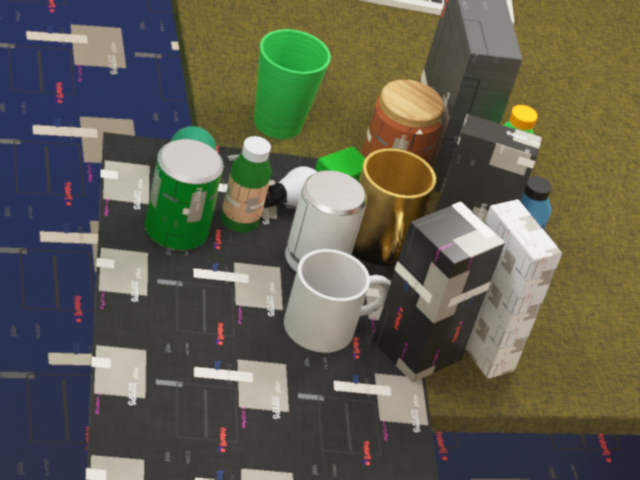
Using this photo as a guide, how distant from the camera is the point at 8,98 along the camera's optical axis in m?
3.560

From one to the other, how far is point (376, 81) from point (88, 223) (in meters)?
1.126

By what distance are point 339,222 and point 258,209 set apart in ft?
0.412

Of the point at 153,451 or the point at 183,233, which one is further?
the point at 183,233

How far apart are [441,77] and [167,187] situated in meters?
0.407

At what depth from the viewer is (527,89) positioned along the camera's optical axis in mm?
2408

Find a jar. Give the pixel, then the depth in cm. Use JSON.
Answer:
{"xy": [405, 119], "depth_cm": 210.2}

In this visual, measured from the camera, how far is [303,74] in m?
2.138

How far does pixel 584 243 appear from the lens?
2.192m

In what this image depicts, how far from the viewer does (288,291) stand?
6.623 ft

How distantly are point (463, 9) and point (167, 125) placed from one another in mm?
1550

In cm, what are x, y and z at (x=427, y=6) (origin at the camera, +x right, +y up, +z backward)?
(15.0, 32.6, -248.5)

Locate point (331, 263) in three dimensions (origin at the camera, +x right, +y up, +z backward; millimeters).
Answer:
(13, -26, -1973)

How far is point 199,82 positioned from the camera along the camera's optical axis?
7.448ft

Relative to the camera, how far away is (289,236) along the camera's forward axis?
2043 millimetres

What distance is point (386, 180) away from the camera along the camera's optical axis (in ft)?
6.900

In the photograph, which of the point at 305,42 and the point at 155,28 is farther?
the point at 155,28

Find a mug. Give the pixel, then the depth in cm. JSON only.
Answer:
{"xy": [325, 314], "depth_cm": 192.0}
